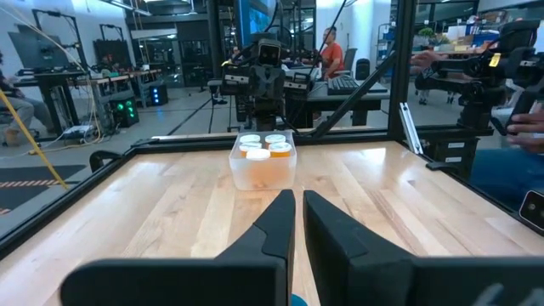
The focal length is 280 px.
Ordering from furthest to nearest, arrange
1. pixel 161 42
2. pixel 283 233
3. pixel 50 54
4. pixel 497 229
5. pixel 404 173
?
pixel 161 42 > pixel 50 54 > pixel 404 173 > pixel 497 229 > pixel 283 233

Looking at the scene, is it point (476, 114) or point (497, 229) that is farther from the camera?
point (476, 114)

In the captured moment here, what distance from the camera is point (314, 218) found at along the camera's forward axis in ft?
0.280

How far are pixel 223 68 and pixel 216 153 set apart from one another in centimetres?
24.4

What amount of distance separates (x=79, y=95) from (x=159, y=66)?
5.283ft

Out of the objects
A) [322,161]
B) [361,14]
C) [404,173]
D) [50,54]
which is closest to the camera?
[404,173]

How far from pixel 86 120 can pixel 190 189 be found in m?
4.374

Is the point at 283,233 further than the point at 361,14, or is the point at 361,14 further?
the point at 361,14

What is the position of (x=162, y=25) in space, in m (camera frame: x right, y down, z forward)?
(-2.045, -2.408, 5.018)

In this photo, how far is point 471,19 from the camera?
4055mm

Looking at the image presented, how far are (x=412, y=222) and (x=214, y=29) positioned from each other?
38.72 inches

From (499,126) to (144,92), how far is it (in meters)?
5.282

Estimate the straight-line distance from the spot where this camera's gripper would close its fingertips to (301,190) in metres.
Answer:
0.408

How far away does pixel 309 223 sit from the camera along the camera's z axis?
0.090 metres

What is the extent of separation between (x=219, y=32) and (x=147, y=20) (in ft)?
15.878

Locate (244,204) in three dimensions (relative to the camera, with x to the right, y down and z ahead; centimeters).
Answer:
(-5.1, 8.3, 47.6)

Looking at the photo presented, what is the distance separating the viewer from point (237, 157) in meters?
0.550

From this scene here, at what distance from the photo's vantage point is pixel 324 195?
19.33 inches

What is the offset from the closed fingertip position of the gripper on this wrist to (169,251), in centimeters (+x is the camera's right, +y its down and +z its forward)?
(-15.0, 10.8, 25.7)

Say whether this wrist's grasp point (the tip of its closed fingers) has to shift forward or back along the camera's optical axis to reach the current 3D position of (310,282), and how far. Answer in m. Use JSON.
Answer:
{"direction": "forward", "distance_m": 0.195}

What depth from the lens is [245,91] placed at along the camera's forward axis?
1.874ft

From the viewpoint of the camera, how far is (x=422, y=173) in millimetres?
554

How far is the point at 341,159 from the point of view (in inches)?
25.45

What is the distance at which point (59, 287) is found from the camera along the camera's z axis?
31.3 centimetres

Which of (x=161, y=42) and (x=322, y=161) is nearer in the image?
(x=322, y=161)

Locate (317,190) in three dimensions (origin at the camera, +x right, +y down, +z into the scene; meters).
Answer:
(0.080, 0.064, 0.506)

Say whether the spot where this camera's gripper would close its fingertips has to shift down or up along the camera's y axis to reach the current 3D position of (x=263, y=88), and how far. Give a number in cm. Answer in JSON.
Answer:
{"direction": "up", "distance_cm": 14.8}
